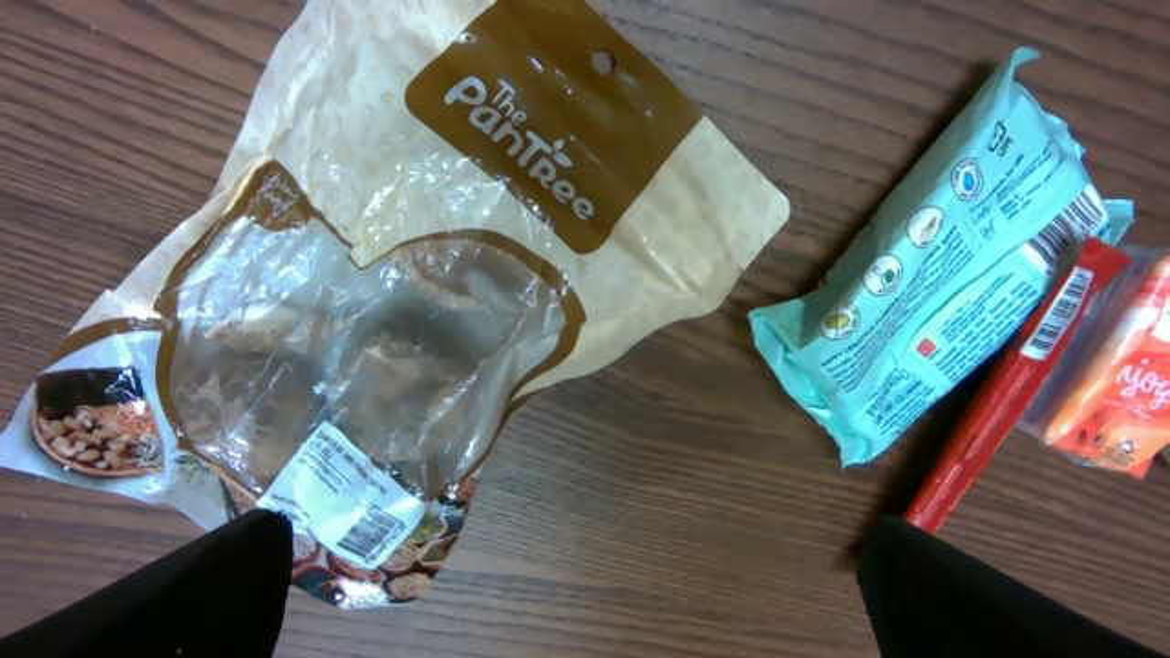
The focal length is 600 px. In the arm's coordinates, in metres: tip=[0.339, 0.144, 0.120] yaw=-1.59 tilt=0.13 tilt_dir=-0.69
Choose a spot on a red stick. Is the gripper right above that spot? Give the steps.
Red stick: at (1015, 395)
Where the gripper would land: (556, 331)
Gap right in the image ≈ 0.164 m
Gap up in the image ≈ -0.027 m
Image right, in the arm's axes = (cos(yaw), sin(yaw)) = (cos(-1.59), sin(-1.59)) = (-0.019, -1.000)
Image up, in the arm's axes = (-sin(yaw), cos(yaw)) = (1.000, -0.019)
Move = gap right × image right + gap up × image up = 0.164 × (-0.019, -1.000) + (-0.027) × (1.000, -0.019) = (-0.030, -0.163) m
New position = tip + move = (0.339, 0.144) + (-0.030, -0.163) = (0.309, -0.019) m
Distance to move = √((-0.030)² + (-0.163)²) = 0.166 m
Lined up (within 0.02 m)? 0.166 ≥ 0.02, so no
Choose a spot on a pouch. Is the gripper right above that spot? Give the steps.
Pouch: at (421, 275)
Where the gripper would land: (556, 331)
Gap right in the image ≈ -0.041 m
Gap up in the image ≈ 0.019 m
Image right, in the arm's axes = (cos(yaw), sin(yaw)) = (cos(-1.59), sin(-1.59)) = (-0.019, -1.000)
Image up, in the arm's axes = (-sin(yaw), cos(yaw)) = (1.000, -0.019)
Move = gap right × image right + gap up × image up = -0.041 × (-0.019, -1.000) + 0.019 × (1.000, -0.019) = (0.020, 0.041) m
New position = tip + move = (0.339, 0.144) + (0.020, 0.041) = (0.359, 0.185) m
Distance to move = √(0.020² + 0.041²) = 0.046 m
Lined up (within 0.02 m)? 0.046 ≥ 0.02, so no
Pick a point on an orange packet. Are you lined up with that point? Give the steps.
Orange packet: at (1125, 373)
Where the gripper would land: (556, 331)
Gap right in the image ≈ 0.196 m
Gap up in the image ≈ -0.017 m
Image right, in the arm's axes = (cos(yaw), sin(yaw)) = (cos(-1.59), sin(-1.59)) = (-0.019, -1.000)
Image up, in the arm's axes = (-sin(yaw), cos(yaw)) = (1.000, -0.019)
Move = gap right × image right + gap up × image up = 0.196 × (-0.019, -1.000) + (-0.017) × (1.000, -0.019) = (-0.021, -0.196) m
New position = tip + move = (0.339, 0.144) + (-0.021, -0.196) = (0.318, -0.052) m
Distance to move = √((-0.021)² + (-0.196)²) = 0.197 m
Lined up (within 0.02 m)? 0.197 ≥ 0.02, so no
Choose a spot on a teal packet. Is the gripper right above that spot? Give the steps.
Teal packet: at (933, 291)
Where the gripper would land: (556, 331)
Gap right in the image ≈ 0.124 m
Gap up in the image ≈ 0.012 m
Image right, in the arm's axes = (cos(yaw), sin(yaw)) = (cos(-1.59), sin(-1.59)) = (-0.019, -1.000)
Image up, in the arm's axes = (-sin(yaw), cos(yaw)) = (1.000, -0.019)
Move = gap right × image right + gap up × image up = 0.124 × (-0.019, -1.000) + 0.012 × (1.000, -0.019) = (0.010, -0.124) m
New position = tip + move = (0.339, 0.144) + (0.010, -0.124) = (0.349, 0.020) m
Distance to move = √(0.010² + (-0.124)²) = 0.124 m
Lined up (within 0.02 m)? 0.124 ≥ 0.02, so no
